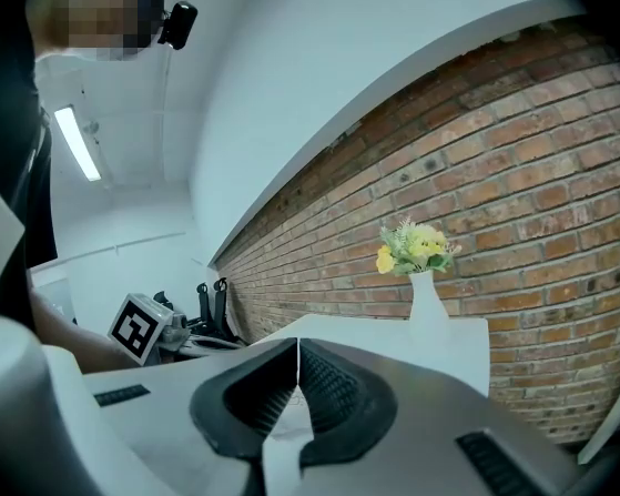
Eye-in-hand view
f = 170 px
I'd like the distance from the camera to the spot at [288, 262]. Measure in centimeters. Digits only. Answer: 94.9
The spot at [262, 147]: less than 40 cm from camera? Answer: no
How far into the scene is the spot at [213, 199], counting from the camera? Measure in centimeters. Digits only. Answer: 142.1
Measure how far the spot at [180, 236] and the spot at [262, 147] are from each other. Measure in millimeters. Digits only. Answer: 2528
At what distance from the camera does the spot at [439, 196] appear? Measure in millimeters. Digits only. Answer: 381
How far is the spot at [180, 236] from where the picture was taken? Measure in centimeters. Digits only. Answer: 231.8
